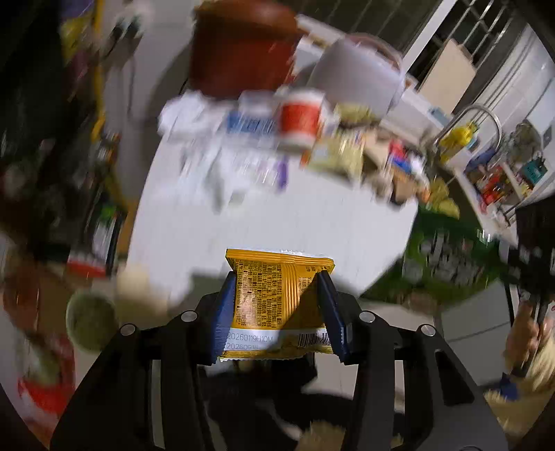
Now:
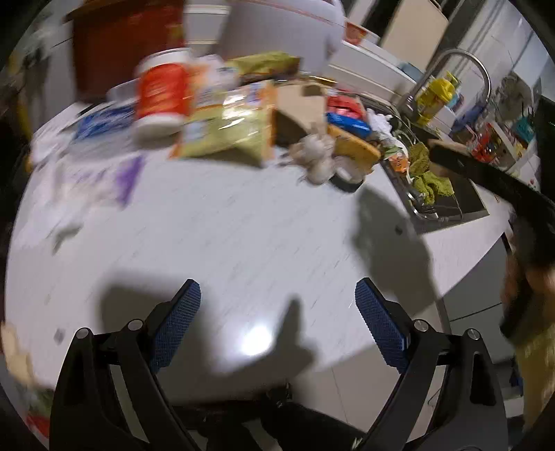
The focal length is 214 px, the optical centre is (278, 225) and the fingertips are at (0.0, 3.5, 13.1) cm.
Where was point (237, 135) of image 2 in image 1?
[347, 163]
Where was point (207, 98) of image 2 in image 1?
[324, 129]
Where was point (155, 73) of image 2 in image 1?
[303, 107]
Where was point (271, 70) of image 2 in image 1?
[360, 119]
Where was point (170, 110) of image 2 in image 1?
[310, 135]
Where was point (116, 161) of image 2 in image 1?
[266, 158]
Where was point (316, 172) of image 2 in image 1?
[382, 194]
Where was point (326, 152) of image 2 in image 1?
[389, 183]
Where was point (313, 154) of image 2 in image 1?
[382, 183]
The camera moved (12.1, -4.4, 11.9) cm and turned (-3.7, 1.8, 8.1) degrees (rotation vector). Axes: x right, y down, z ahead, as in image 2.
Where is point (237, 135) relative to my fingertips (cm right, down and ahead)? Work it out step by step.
Same point in image 1: (347, 163)
Lens distortion: too large to triangulate
Depth by eye ≈ 19.2 cm
Right of the camera ≈ -4.0 cm
Down from the camera ≈ -8.7 cm
Offset = (right, down, depth) - fingertips = (-4.0, -8.7, 19.2) - (0.0, 3.5, 13.1) = (-4.0, -12.2, 6.1) cm
Would closing now pinch that exact spot? no
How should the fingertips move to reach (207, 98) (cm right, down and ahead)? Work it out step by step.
Same point in image 1: (324, 129)
Lens distortion: too large to triangulate
Depth by eye ≈ 18.4 cm
Right of the camera ≈ -7.3 cm
Down from the camera ≈ -13.1 cm
Offset = (right, down, depth) - fingertips = (-7.3, -13.1, 18.4) - (0.0, 3.5, 13.1) = (-7.3, -16.6, 5.3) cm
Would closing now pinch that exact spot? no
